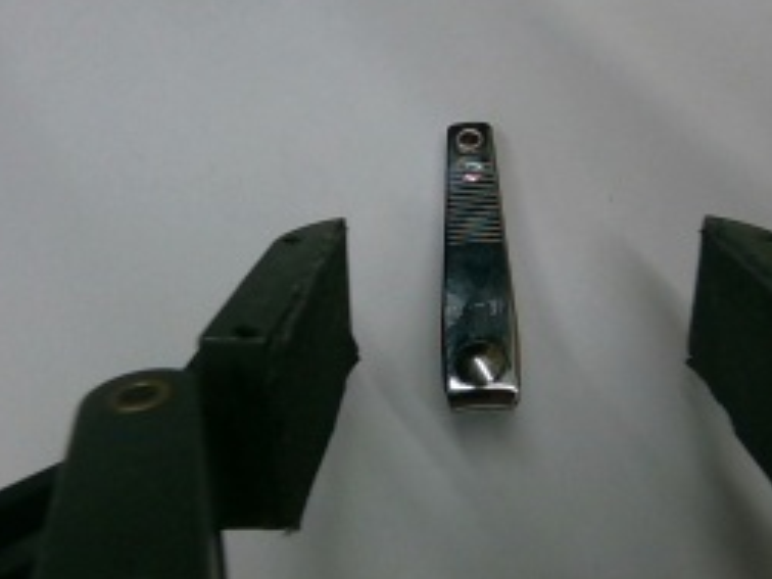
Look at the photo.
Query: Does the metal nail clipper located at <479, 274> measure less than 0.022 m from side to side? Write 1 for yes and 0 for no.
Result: 1
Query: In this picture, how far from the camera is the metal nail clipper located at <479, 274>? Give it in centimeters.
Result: Estimated at 11.1 cm.
